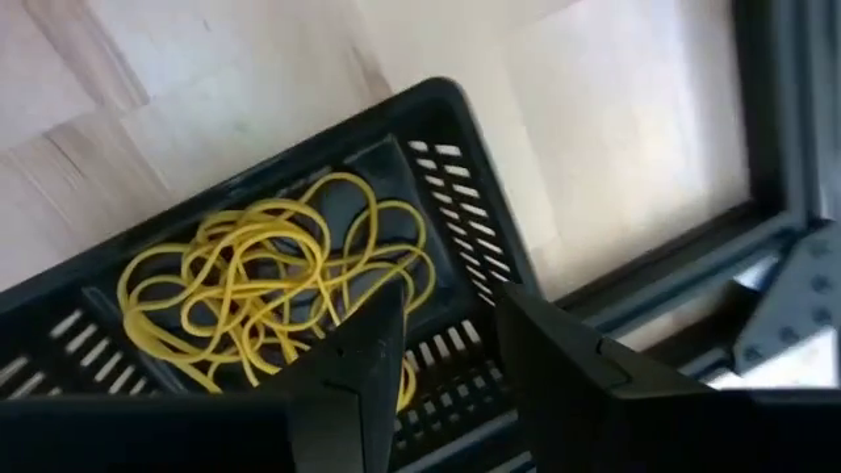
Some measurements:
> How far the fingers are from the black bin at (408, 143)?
Roughly 75 mm.
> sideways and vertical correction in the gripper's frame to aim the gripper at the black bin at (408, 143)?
Left 14 mm, up 31 mm.
